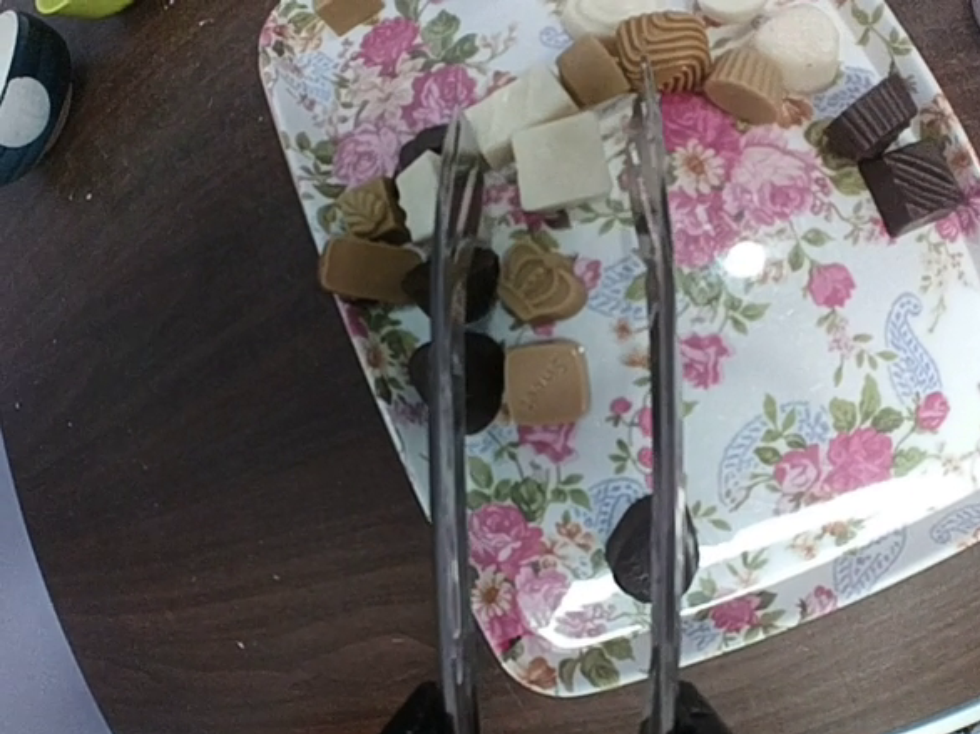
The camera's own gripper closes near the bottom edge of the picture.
For the chocolate at 912,184, what's the left/right correction for the gripper, in inches? Tell me briefly.
About 4.2in to the right, I think.
How far away along the pointing direction is the flowered tray at 875,422 from the gripper fingertips, in inches? Tell me briefly.
3.3in ahead.
How far should the fingers shift up or down, in the wrist frame, to be in line with the flowered tray at 875,422, in inches? Tell me briefly.
Around 0.8in up, I think.
